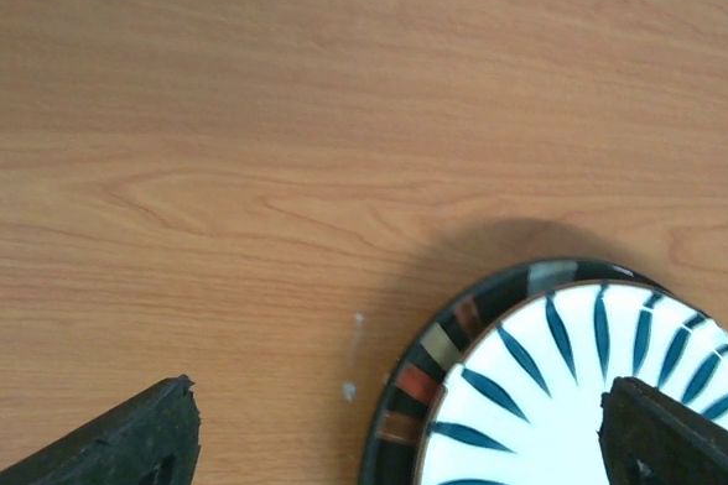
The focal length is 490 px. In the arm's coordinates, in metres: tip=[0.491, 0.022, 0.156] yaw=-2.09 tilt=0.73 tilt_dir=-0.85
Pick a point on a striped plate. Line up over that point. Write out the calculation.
Striped plate: at (510, 449)
Going straight down, the gripper lands at: (315, 378)
Error right in the picture ≈ 0.090 m
Error up in the picture ≈ -0.033 m
Picture right, in the arm's axes = (cos(yaw), sin(yaw)) = (cos(-2.09), sin(-2.09)) = (-0.496, -0.868)
Picture up, in the arm's axes = (-sin(yaw), cos(yaw)) = (0.868, -0.496)
Move = error right × picture right + error up × picture up = 0.090 × (-0.496, -0.868) + (-0.033) × (0.868, -0.496) = (-0.073, -0.062) m
Goal = tip + move = (0.491, 0.022) + (-0.073, -0.062) = (0.418, -0.040) m
Distance to move = √((-0.073)² + (-0.062)²) = 0.096 m
Already lined up (within 0.02 m)? 0.096 ≥ 0.02, so no
